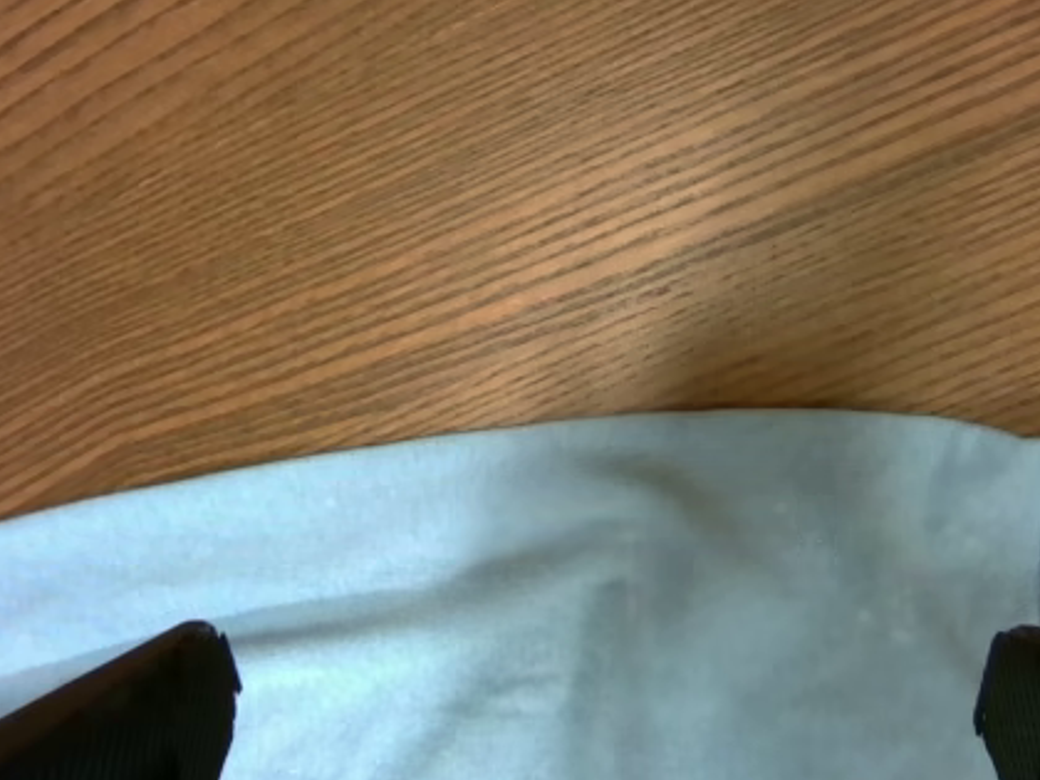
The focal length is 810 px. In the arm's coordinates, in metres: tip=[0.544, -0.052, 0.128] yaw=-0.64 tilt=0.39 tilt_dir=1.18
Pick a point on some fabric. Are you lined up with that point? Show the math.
Fabric: at (627, 615)
Where the gripper would land: (656, 474)
Gap right in the image ≈ -0.007 m
Gap up in the image ≈ -0.040 m
Image right, in the arm's axes = (cos(yaw), sin(yaw)) = (cos(-0.64), sin(-0.64)) = (0.802, -0.597)
Image up, in the arm's axes = (-sin(yaw), cos(yaw)) = (0.597, 0.802)
Move = gap right · image right + gap up · image up = -0.007 · (0.802, -0.597) + (-0.040) · (0.597, 0.802) = (-0.029, -0.028) m
Target = tip + move = (0.544, -0.052) + (-0.029, -0.028) = (0.515, -0.080) m
Distance to move = √((-0.029)² + (-0.028)²) = 0.040 m
Lined up (within 0.02 m)? 0.040 ≥ 0.02, so no
